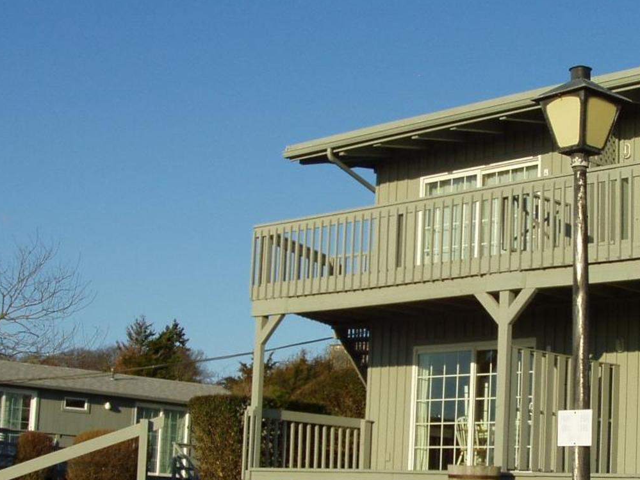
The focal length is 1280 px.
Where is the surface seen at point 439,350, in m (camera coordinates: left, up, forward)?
(-1.88, -1.74, 20.17)

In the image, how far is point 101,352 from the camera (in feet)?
220

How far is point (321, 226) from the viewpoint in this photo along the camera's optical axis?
19.7m

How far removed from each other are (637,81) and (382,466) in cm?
733

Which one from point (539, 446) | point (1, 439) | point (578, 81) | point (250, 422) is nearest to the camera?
point (578, 81)

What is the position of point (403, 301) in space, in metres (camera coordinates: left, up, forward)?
(-1.22, -0.89, 18.57)

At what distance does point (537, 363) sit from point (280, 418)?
4.95 metres

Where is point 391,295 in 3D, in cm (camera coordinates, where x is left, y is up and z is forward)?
(-104, -81, 1869)

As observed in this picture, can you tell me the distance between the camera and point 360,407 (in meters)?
34.6

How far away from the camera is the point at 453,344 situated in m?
20.0

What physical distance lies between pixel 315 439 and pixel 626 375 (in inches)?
203

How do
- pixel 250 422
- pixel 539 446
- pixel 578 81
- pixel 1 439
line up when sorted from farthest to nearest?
pixel 1 439
pixel 250 422
pixel 539 446
pixel 578 81

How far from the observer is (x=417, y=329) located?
67.5ft

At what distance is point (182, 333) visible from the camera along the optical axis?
53108mm

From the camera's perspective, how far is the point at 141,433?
1859 centimetres

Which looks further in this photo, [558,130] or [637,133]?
[637,133]

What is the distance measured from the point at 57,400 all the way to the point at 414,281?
55.2 ft

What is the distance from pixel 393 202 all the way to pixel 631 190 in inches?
200

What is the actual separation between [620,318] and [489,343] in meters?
2.30

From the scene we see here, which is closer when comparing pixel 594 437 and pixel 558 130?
pixel 558 130

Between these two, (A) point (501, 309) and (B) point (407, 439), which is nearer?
(A) point (501, 309)

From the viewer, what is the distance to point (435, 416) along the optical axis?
2003cm

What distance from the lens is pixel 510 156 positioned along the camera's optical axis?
1985cm
